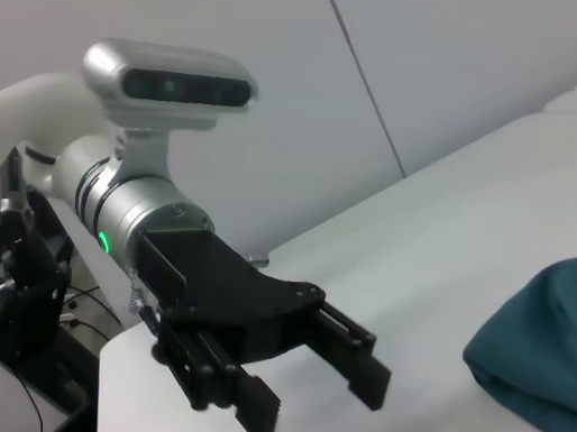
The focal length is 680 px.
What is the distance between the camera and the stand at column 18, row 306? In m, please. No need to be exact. 1.57m.
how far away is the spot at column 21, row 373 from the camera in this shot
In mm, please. 1751mm.
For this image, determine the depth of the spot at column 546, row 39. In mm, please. 890mm.
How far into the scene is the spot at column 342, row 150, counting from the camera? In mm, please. 865mm.
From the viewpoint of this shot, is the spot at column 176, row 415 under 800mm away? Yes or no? Yes.
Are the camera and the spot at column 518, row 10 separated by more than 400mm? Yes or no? Yes.
